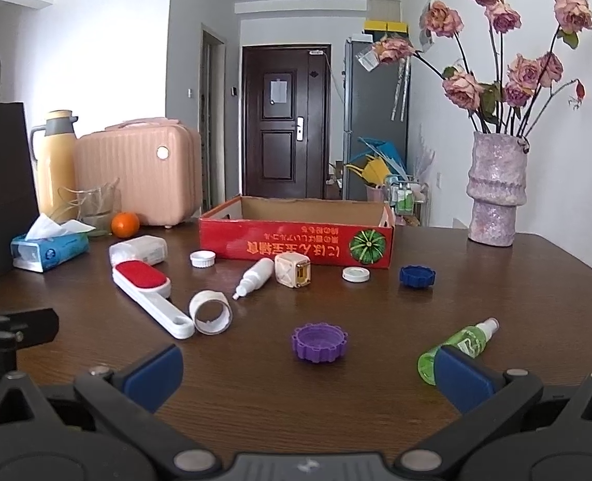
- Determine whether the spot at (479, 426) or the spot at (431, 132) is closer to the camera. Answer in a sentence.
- The nearer one is the spot at (479, 426).
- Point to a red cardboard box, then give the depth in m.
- (298, 240), 0.624 m
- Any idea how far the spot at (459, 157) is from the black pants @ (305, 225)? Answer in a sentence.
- I'd need a view that shows the black pants, and this one doesn't.
